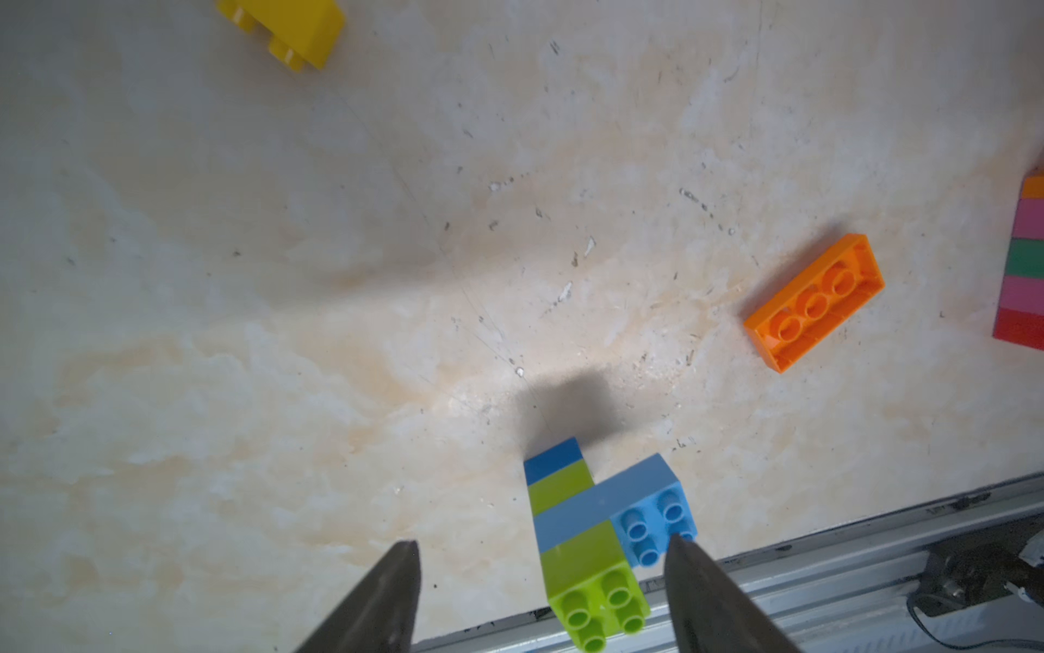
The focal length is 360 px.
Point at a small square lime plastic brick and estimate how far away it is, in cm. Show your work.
Pixel: (596, 597)
Endpoints: (553, 611), (632, 571)
Size in the image = √((632 - 553)² + (611 - 571)²) = 89 px
Real size ≈ 3.1 cm
Distance = focal length · real size / size in the image = 360 · 3.1 / 89 = 12.5 cm
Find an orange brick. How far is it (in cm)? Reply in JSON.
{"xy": [839, 282], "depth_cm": 18.0}
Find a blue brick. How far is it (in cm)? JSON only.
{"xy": [639, 499], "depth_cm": 14.9}
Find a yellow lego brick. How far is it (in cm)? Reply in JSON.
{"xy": [306, 23], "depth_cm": 11.4}
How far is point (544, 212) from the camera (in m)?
0.16
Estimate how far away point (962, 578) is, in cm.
27.3
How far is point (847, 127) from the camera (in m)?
0.16
